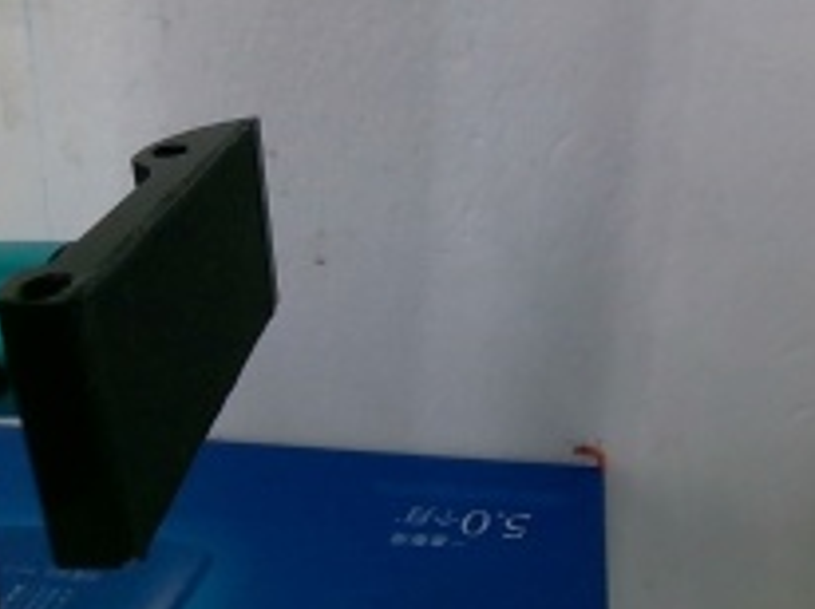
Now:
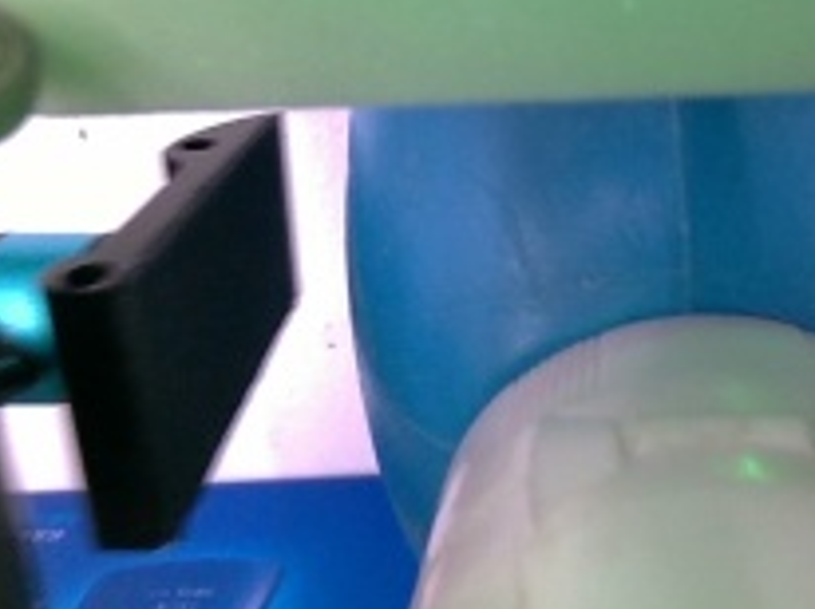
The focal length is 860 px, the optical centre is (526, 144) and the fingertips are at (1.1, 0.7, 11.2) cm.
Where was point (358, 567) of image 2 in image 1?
[330, 562]
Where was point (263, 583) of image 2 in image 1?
[181, 573]
